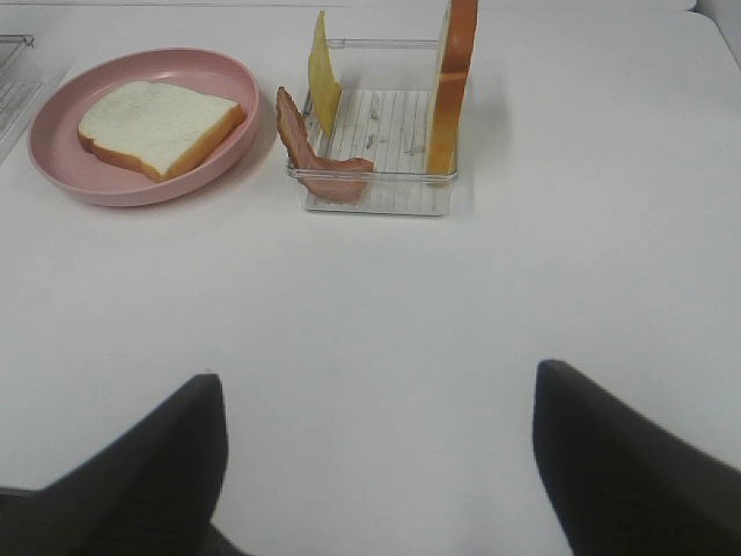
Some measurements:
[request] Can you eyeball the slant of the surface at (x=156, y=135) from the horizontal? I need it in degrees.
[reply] 1
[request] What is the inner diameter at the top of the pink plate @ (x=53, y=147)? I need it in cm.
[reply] 20
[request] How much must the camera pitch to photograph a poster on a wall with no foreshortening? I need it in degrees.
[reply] 53
